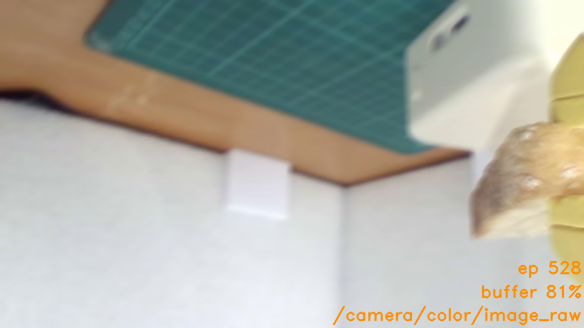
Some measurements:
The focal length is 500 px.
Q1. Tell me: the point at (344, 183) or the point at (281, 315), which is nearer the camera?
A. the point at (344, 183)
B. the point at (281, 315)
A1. B

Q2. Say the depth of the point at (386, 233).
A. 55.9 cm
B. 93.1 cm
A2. A

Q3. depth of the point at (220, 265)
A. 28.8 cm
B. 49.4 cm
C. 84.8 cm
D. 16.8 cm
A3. B

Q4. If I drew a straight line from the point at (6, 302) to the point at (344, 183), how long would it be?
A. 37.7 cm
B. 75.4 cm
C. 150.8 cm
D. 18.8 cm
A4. A

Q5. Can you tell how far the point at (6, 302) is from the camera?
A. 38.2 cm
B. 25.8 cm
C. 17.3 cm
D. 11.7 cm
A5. A

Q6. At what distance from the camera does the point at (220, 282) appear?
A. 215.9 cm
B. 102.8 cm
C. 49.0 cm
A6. C

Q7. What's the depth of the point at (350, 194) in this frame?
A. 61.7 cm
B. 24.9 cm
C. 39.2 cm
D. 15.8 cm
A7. A

